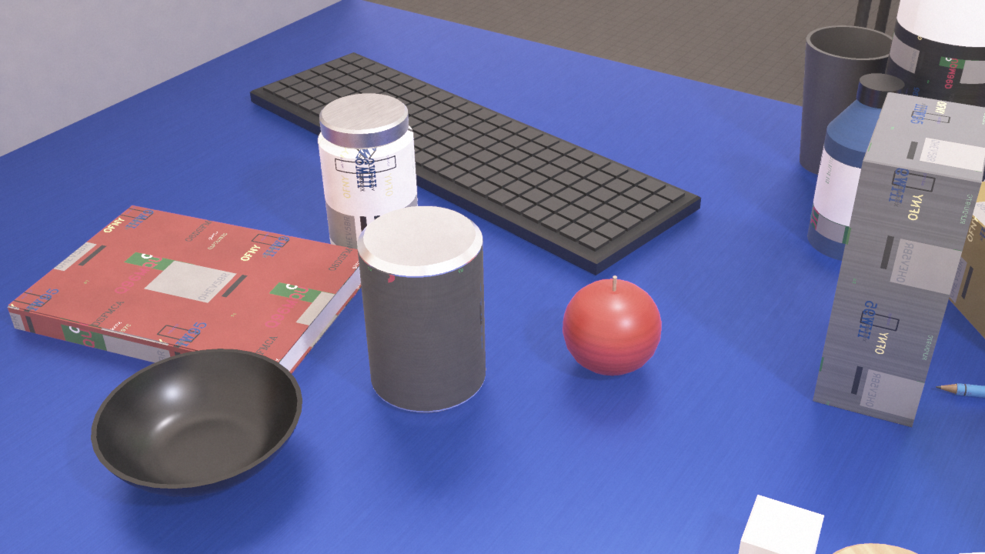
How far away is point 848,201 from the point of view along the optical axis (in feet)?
2.501

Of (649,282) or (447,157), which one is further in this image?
(447,157)

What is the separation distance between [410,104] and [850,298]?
1.634 feet

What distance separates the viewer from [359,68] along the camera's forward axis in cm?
105.2

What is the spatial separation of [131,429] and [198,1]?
59.1 cm

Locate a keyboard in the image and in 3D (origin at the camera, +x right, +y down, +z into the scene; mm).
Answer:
(500,165), at (7, -94, 884)

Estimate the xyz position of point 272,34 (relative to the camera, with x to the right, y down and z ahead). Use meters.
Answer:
(-0.245, -0.269, 1.175)

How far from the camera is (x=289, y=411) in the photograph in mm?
628

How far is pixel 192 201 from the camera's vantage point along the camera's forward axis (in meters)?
0.876

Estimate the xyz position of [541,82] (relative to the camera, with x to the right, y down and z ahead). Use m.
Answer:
(0.049, -0.194, 1.059)

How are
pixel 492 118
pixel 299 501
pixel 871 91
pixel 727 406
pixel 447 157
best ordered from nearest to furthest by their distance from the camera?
pixel 299 501, pixel 727 406, pixel 871 91, pixel 447 157, pixel 492 118

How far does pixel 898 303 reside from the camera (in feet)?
1.968

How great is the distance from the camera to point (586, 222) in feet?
2.648

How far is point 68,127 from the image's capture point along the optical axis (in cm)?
99.2

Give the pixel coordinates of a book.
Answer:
[191,290]

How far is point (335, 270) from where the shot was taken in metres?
0.754

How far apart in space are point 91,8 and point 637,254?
56.0 centimetres

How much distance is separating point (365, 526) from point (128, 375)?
8.39 inches

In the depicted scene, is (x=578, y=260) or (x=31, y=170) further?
(x=31, y=170)
